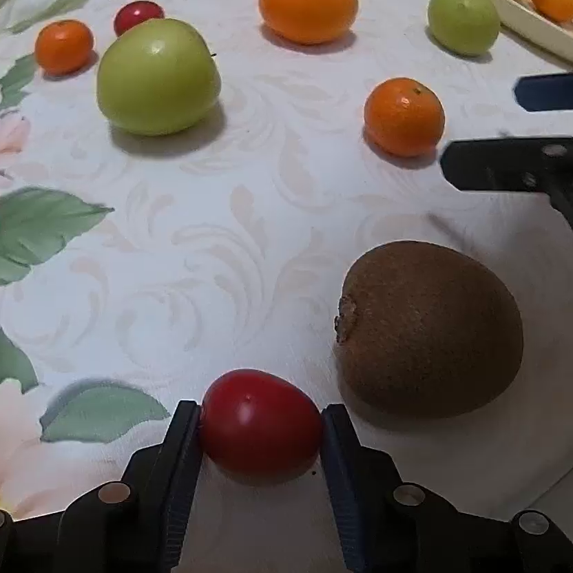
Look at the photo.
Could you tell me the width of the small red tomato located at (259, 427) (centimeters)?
3.2 centimeters

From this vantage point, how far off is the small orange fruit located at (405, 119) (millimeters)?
160 millimeters

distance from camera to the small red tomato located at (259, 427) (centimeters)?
10.4 centimeters

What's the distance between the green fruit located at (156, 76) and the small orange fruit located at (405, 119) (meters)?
0.103 meters

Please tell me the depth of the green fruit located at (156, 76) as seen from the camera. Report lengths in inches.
5.7 inches

